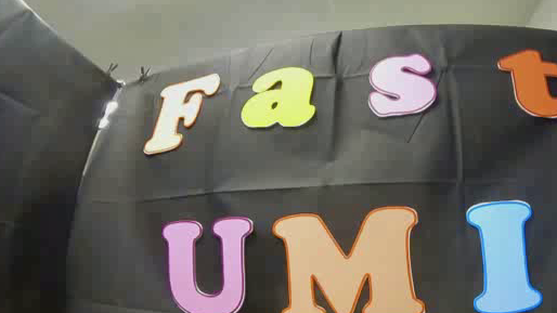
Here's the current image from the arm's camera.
The scene depth at pixel column 93, row 197 is 0.959 m.
Along the camera's viewing axis, pixel column 499, row 91 is 0.658 m out.
The range from the camera to pixel column 365, row 253 is 0.622 m.
From where the picture was taken, pixel column 536, row 209 is about 0.536 m away.
